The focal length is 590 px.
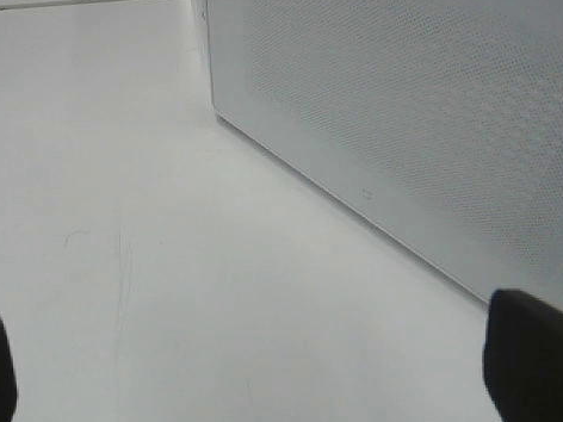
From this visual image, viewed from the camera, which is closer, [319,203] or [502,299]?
[502,299]

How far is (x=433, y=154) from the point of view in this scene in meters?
0.366

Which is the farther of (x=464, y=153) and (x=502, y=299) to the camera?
(x=464, y=153)

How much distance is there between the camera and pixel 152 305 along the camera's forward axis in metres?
0.413

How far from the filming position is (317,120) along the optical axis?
433 millimetres

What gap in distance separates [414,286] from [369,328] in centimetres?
4.9

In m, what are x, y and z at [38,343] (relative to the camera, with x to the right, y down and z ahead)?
(-0.163, 0.089, 0.391)

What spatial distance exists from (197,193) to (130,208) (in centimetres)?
5.5

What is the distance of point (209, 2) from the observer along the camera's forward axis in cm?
44.9

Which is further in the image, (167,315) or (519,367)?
(167,315)

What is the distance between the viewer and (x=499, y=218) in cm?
35.6

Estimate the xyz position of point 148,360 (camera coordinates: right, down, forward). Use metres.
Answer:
(-0.087, 0.098, 0.386)

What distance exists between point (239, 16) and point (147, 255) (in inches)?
7.53

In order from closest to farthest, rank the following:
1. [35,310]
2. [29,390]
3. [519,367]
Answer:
[519,367] → [29,390] → [35,310]

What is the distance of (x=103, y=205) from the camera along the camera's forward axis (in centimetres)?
47.1

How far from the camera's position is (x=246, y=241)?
1.480ft

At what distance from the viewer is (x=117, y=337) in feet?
1.297

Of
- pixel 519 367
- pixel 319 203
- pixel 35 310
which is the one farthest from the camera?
pixel 319 203

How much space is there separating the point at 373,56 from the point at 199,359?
0.222m

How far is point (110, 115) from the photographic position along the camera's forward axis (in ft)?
1.782

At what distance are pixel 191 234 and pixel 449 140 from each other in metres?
0.206

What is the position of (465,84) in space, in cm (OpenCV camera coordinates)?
(9.8, -6.8, 31.9)

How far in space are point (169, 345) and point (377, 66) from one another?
224 mm
